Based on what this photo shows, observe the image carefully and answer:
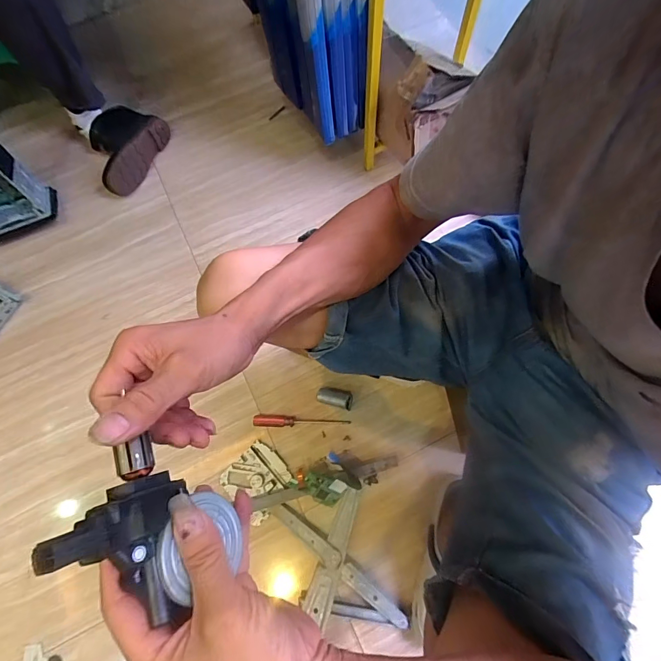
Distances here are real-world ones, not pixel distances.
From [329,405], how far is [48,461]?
1.907 ft

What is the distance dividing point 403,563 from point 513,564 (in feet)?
1.32

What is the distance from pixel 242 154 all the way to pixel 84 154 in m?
0.42

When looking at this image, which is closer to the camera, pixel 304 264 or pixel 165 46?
pixel 304 264

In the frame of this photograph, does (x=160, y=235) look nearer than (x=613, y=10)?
No

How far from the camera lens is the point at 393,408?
0.76 meters

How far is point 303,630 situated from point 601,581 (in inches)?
10.28

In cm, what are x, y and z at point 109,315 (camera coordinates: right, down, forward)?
(-51.0, -3.5, 84.4)

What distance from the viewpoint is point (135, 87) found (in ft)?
3.18

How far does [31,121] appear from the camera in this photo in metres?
0.92

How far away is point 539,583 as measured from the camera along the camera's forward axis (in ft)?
1.02

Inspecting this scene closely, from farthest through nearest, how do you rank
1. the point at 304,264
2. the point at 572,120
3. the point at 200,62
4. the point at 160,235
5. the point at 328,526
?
1. the point at 200,62
2. the point at 160,235
3. the point at 328,526
4. the point at 304,264
5. the point at 572,120

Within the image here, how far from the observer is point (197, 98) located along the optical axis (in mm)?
997

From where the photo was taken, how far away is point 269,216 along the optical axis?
0.90 m

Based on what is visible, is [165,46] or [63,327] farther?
[165,46]

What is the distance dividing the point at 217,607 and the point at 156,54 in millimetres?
1334

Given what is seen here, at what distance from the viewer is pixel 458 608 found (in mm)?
347

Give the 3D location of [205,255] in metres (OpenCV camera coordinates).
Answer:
(-0.298, -0.178, 0.868)

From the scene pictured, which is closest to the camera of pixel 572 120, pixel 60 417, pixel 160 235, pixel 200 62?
pixel 572 120

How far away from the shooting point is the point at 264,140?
37.64 inches

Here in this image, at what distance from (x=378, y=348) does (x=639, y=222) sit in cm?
28.9

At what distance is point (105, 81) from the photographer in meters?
0.92

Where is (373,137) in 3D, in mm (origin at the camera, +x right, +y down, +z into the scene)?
(99, -449, 849)
